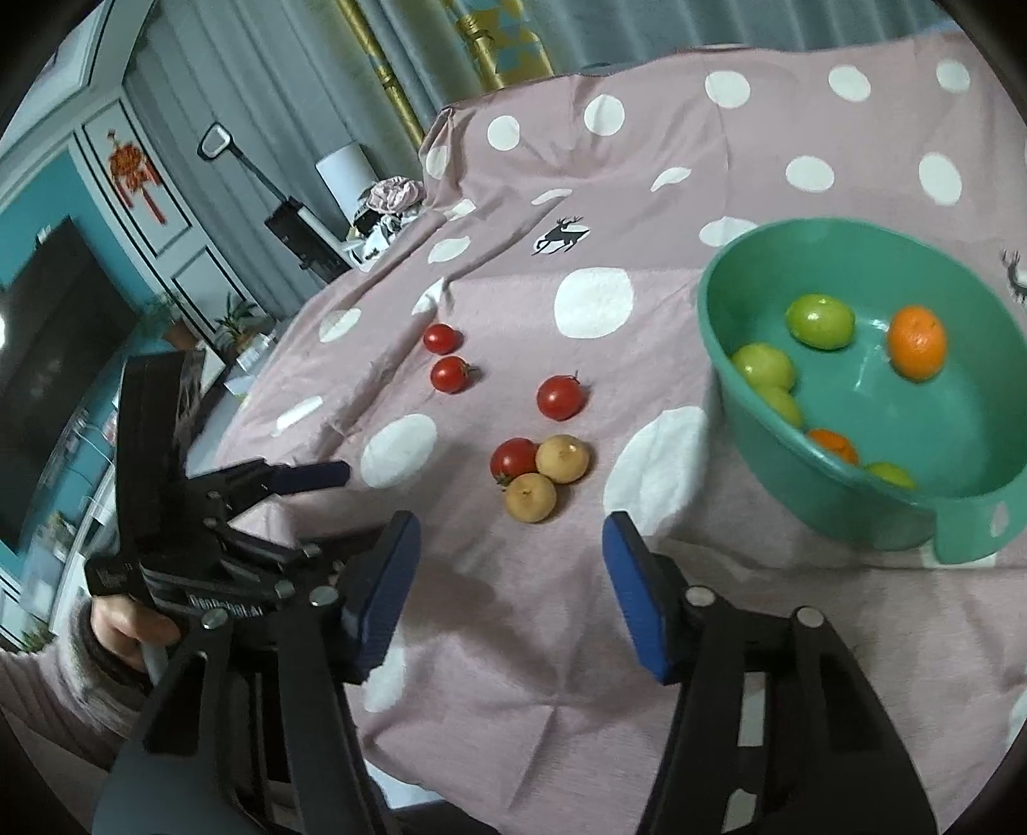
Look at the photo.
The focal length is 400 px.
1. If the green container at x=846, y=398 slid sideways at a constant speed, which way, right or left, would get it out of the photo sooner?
right
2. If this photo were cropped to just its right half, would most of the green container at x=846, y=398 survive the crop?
yes
